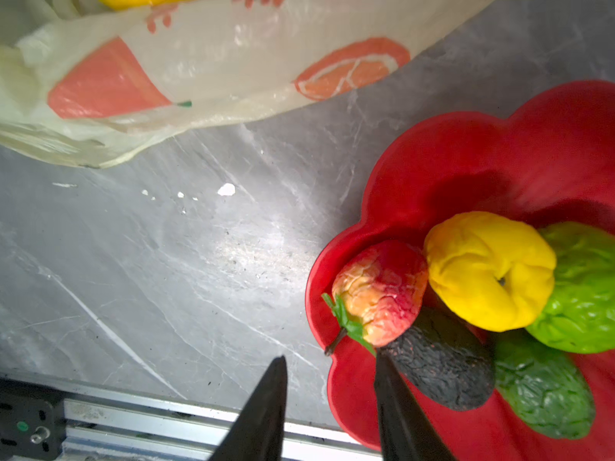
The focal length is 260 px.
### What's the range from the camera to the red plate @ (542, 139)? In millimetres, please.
138 mm

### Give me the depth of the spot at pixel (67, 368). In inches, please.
10.3 in

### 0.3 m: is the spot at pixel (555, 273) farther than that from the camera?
Nope

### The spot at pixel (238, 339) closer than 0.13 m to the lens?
Nope

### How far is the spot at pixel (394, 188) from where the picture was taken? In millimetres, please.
152 mm

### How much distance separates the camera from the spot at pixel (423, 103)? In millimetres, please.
167 mm

